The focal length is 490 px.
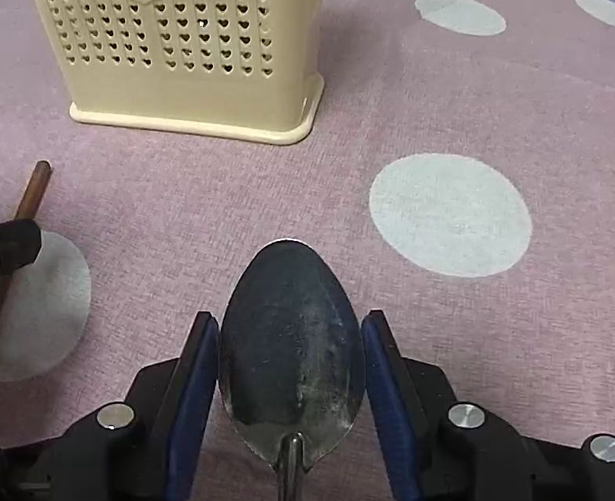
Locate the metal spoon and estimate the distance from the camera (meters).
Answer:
[293, 372], 0.108 meters

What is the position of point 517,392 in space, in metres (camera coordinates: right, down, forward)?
(0.070, 0.049, 0.148)

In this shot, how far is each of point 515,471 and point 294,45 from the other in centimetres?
17.1

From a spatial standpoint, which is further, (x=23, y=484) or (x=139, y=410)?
(x=139, y=410)

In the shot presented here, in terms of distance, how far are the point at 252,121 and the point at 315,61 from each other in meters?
0.045

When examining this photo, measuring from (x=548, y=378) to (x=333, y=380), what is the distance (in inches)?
3.52

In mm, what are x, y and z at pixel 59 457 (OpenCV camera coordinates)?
(-40, 35, 67)

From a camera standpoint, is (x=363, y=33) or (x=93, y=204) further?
(x=363, y=33)

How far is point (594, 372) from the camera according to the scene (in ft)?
0.493

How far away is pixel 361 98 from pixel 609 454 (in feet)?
0.699

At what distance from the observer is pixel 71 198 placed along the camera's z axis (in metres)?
0.200

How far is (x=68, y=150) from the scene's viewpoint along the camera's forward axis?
0.219 m

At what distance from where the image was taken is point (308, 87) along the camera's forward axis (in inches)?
8.72

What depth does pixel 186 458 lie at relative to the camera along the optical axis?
0.269 ft

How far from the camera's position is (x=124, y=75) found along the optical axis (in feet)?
0.681

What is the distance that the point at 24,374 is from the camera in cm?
14.8

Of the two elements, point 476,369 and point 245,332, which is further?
point 476,369

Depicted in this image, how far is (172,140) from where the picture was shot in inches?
8.80
